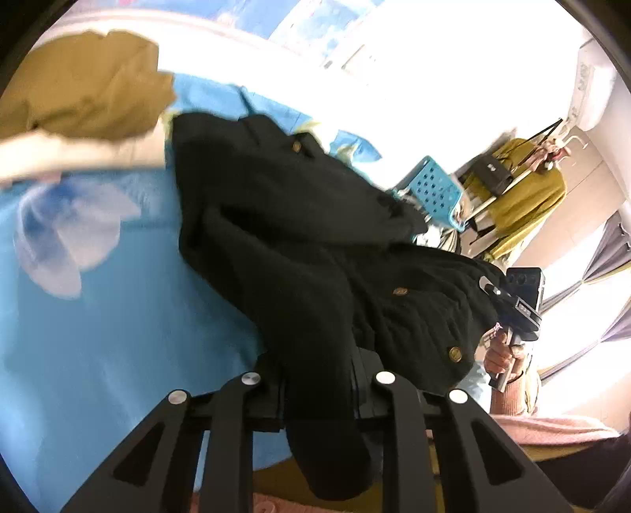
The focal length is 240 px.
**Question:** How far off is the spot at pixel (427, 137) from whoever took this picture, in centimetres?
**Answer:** 70 centimetres from the camera.

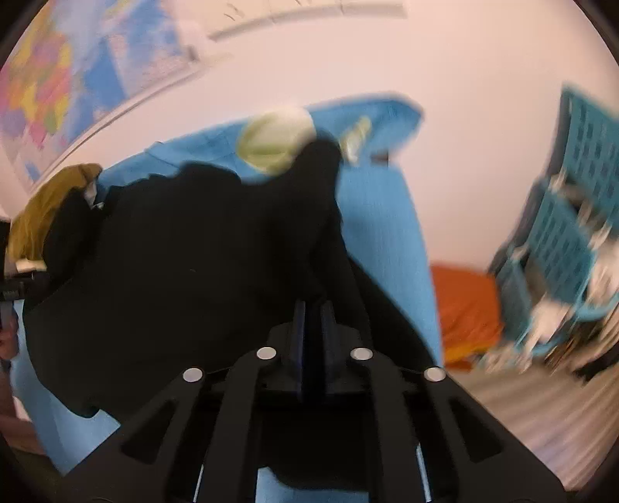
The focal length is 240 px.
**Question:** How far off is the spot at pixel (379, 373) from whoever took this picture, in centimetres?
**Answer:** 7 centimetres from the camera.

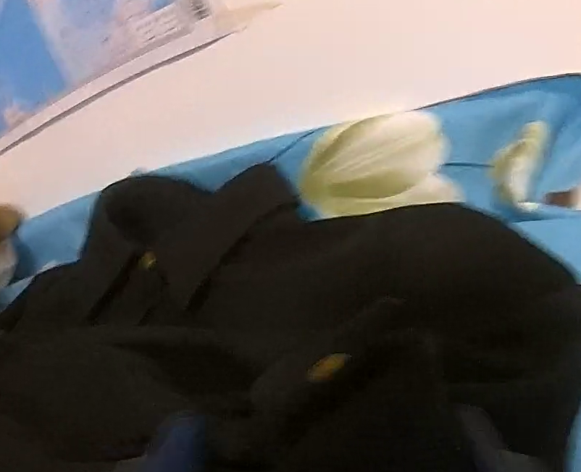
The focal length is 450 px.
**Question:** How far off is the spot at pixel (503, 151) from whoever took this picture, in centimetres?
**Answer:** 29 centimetres from the camera.

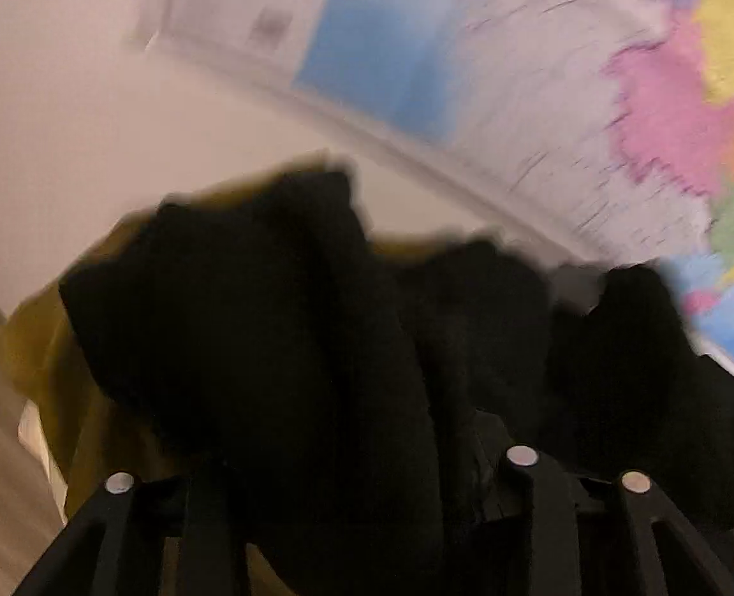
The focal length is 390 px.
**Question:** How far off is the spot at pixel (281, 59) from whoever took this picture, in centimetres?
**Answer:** 24 centimetres from the camera.

